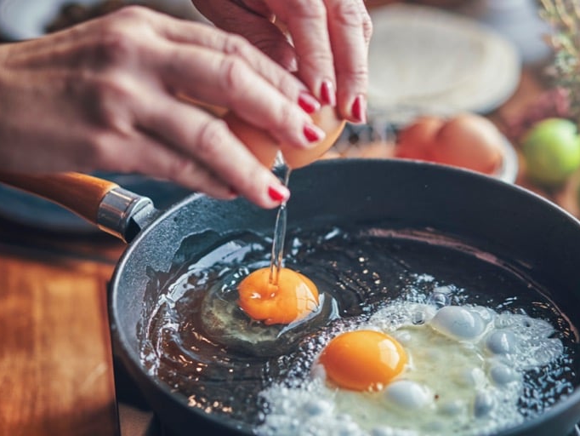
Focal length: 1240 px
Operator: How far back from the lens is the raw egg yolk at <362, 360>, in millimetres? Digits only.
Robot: 616
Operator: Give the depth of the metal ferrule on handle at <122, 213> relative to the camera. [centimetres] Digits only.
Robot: 65
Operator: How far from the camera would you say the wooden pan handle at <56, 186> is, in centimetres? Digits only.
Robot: 67
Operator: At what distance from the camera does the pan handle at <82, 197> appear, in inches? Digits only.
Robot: 26
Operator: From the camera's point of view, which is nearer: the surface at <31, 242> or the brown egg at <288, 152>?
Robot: brown egg at <288, 152>
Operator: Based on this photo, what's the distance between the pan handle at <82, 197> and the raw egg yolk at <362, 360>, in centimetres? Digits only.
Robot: 17
